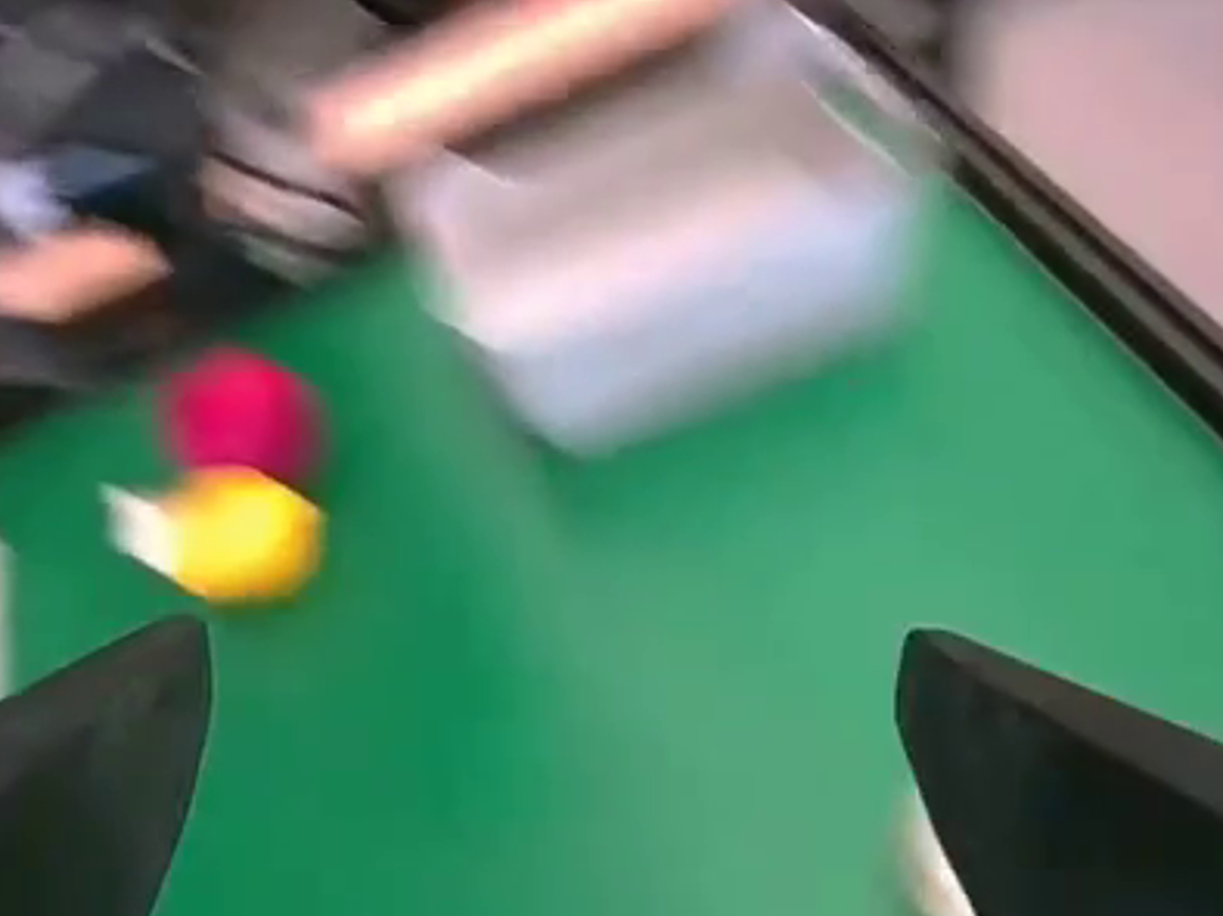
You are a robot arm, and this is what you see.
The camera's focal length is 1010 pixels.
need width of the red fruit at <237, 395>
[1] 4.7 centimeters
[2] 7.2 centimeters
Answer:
2
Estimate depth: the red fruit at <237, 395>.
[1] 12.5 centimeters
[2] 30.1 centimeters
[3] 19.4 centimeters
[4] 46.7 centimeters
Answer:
4
